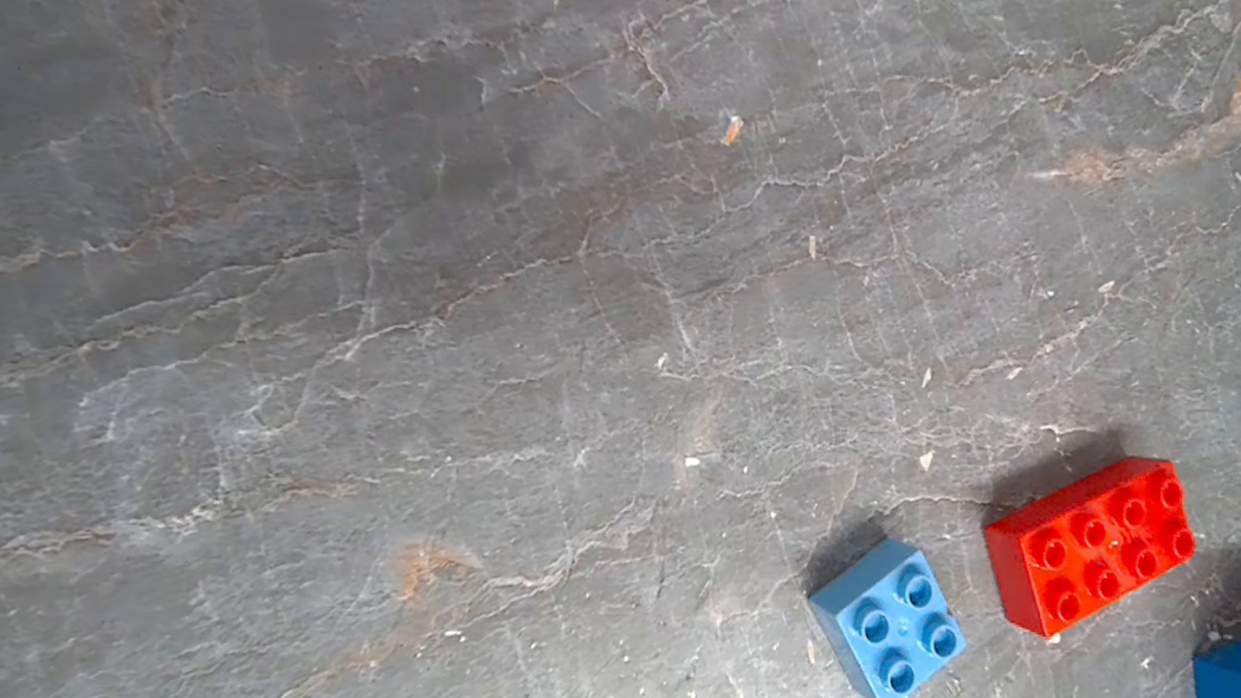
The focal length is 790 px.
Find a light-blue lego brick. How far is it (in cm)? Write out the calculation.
Location: (886, 616)
Edges: (841, 661), (939, 584)
Apparent span = √((939 − 841)² + (661 − 584)²) = 125 px
Actual span ≈ 3.4 cm
Distance = focal length × actual span / apparent span = 790 × 3.4 / 125 = 21.5 cm
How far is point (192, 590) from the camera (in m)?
0.18
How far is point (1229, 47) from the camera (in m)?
0.29
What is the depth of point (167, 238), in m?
0.18
